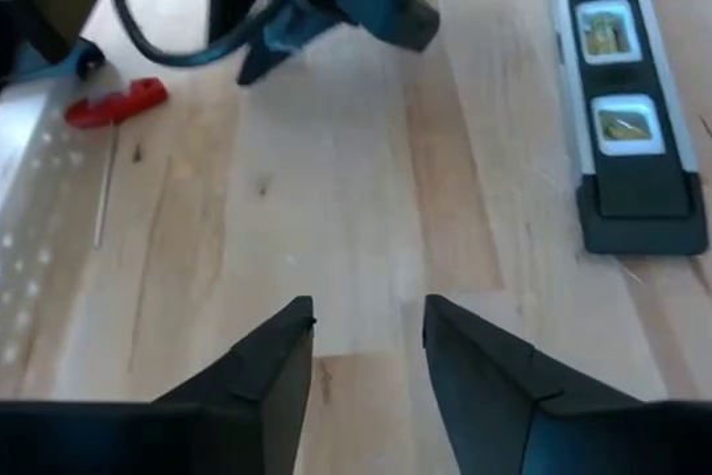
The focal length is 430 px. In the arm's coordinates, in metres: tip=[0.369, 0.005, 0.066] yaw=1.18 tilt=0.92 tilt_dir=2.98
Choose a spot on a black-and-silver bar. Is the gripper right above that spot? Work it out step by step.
Black-and-silver bar: at (638, 184)
Going straight down, the gripper lands at: (414, 377)
Offset right in the image ≈ 0.096 m
Offset up in the image ≈ 0.063 m
Image right, in the arm's axes = (cos(yaw), sin(yaw)) = (cos(1.18), sin(1.18)) = (0.381, 0.925)
Image up, in the arm's axes = (-sin(yaw), cos(yaw)) = (-0.925, 0.381)
Move = offset right · image right + offset up · image up = 0.096 · (0.381, 0.925) + 0.063 · (-0.925, 0.381) = (-0.022, 0.113) m
Goal = tip + move = (0.369, 0.005) + (-0.022, 0.113) = (0.347, 0.118) m
Distance to move = √((-0.022)² + 0.113²) = 0.115 m
Lined up (within 0.02 m)? 0.115 ≥ 0.02, so no
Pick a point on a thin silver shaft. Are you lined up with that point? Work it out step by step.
Thin silver shaft: at (114, 127)
Going straight down, the gripper lands at: (414, 377)
Offset right in the image ≈ -0.189 m
Offset up in the image ≈ 0.182 m
Image right, in the arm's axes = (cos(yaw), sin(yaw)) = (cos(1.18), sin(1.18)) = (0.381, 0.925)
Image up, in the arm's axes = (-sin(yaw), cos(yaw)) = (-0.925, 0.381)
Move = offset right · image right + offset up · image up = -0.189 · (0.381, 0.925) + 0.182 · (-0.925, 0.381) = (-0.240, -0.105) m
Goal = tip + move = (0.369, 0.005) + (-0.240, -0.105) = (0.129, -0.100) m
Distance to move = √((-0.240)² + (-0.105)²) = 0.262 m
Lined up (within 0.02 m)? 0.262 ≥ 0.02, so no
